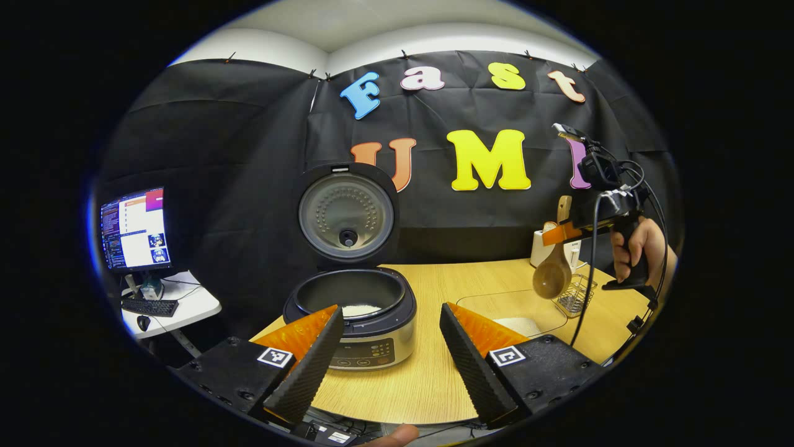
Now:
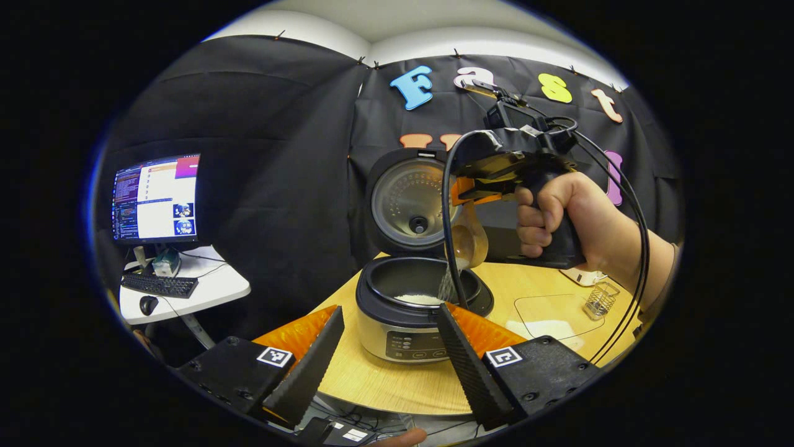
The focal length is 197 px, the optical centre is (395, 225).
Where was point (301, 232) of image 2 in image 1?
[267, 251]
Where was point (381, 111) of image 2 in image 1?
[332, 123]
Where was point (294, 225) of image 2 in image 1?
[259, 245]
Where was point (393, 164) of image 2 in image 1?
[312, 182]
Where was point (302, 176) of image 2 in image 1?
[261, 197]
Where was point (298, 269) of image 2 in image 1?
[270, 287]
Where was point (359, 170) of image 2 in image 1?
hidden
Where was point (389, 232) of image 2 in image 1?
[322, 247]
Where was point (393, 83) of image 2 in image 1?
[343, 93]
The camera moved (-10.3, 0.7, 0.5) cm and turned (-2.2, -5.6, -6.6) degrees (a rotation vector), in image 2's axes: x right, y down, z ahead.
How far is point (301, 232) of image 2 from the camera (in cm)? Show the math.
Match in image 1: (267, 251)
Lens distortion: too large to triangulate
Estimated depth: about 85.3 cm
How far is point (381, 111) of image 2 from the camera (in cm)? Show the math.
Match in image 1: (332, 123)
Lens distortion: too large to triangulate
Estimated depth: about 87.1 cm
